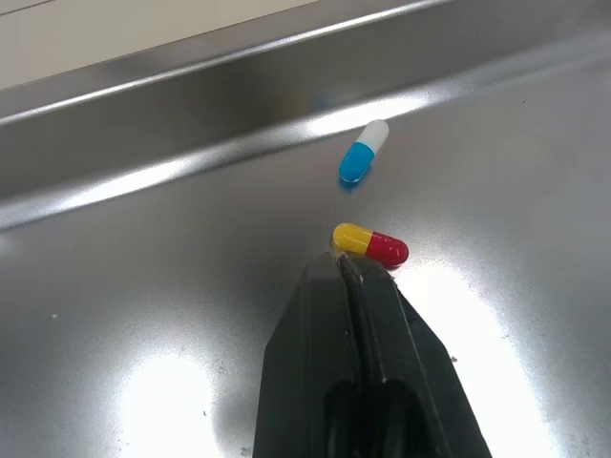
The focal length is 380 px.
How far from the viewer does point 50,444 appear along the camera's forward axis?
96 millimetres

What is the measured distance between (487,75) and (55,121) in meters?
0.133

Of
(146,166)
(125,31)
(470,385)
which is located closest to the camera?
(470,385)

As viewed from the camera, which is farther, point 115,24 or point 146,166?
point 115,24

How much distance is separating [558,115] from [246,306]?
115mm

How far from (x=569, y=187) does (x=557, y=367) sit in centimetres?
5.3

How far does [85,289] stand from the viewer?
4.33 inches

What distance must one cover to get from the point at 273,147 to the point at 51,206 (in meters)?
0.073

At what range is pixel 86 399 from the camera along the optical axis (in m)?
0.099

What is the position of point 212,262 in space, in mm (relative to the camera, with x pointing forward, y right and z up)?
(110, -27, -10)

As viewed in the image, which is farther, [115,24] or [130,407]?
[115,24]

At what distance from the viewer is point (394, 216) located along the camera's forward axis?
11.2 cm

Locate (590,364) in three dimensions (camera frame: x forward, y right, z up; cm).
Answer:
(9.4, 7.2, -3.5)

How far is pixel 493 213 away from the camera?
110 millimetres

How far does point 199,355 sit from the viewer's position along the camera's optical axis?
0.101m

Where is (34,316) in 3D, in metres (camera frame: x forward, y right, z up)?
(0.108, -0.079, -0.025)

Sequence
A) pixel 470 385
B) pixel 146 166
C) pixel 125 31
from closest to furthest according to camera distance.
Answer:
pixel 470 385 → pixel 146 166 → pixel 125 31

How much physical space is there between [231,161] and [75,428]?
0.280 feet

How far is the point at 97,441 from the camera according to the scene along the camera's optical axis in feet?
0.313

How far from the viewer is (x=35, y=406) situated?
0.325 feet

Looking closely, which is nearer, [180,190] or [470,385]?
[470,385]

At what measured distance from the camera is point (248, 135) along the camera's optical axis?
11.8cm

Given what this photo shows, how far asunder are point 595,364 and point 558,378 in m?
0.010
